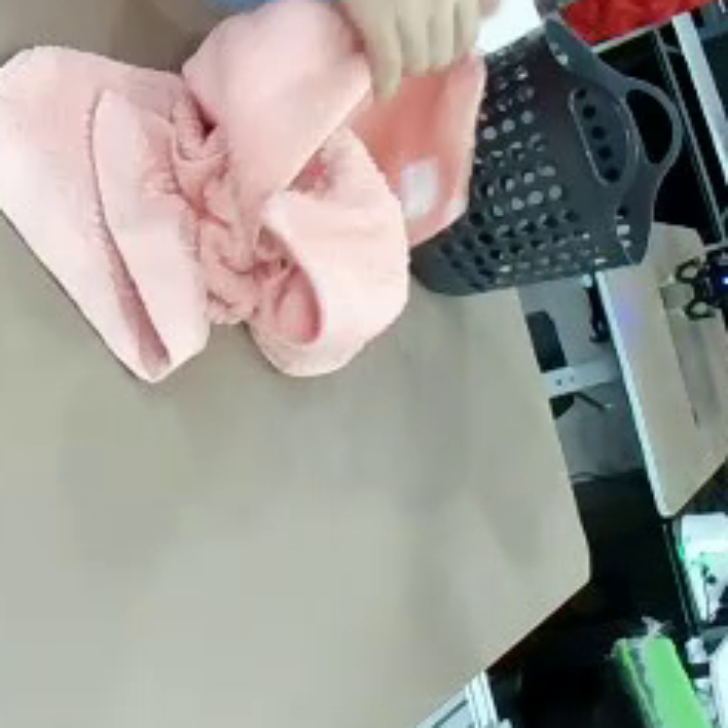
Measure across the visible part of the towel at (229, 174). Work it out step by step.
Physical size ≈ 22.1 cm
Edges: (203, 40), (266, 355)
Apparent size = sqrt((266 - 203)^2 + (355 - 40)^2) = 321 px
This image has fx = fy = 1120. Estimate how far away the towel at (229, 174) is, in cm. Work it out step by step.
Depth = focal length * physical size / apparent size = 1120 * 22.1 / 321 = 77.1 cm
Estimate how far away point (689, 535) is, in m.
2.090
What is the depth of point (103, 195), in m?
0.681
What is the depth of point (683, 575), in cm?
203.5
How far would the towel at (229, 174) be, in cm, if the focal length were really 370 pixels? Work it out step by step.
Depth = focal length * physical size / apparent size = 370 * 22.1 / 321 = 25.5 cm
